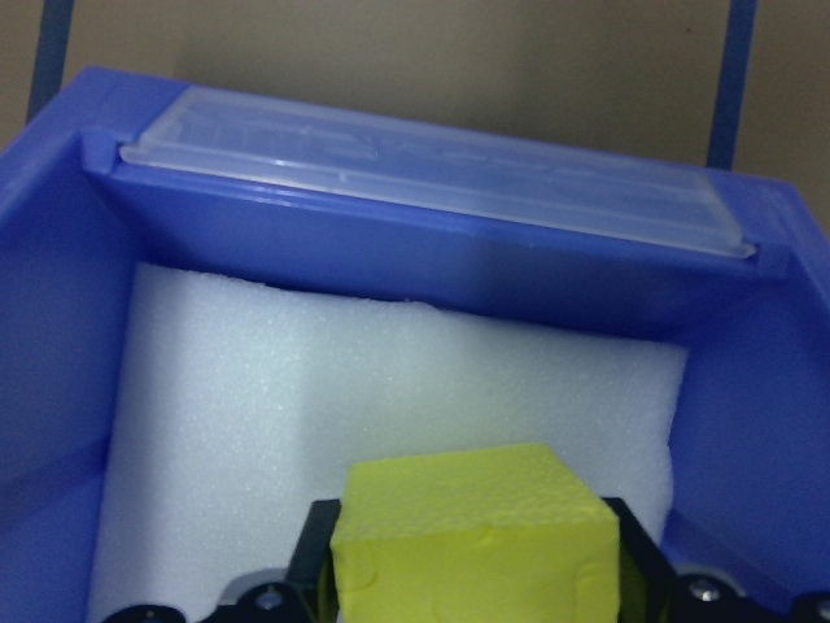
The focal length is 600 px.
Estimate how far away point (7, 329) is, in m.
0.12
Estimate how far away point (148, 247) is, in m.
0.17
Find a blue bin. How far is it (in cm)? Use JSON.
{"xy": [278, 194], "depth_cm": 14.6}
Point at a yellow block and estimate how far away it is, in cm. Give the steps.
Location: (494, 535)
Opposite edges: (335, 533), (617, 533)
Apparent size = 617 - 335 = 282 px
Actual size ≈ 6.0 cm
Depth = focal length × actual size / apparent size = 600 × 6.0 / 282 = 12.8 cm
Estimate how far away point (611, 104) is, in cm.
21.9
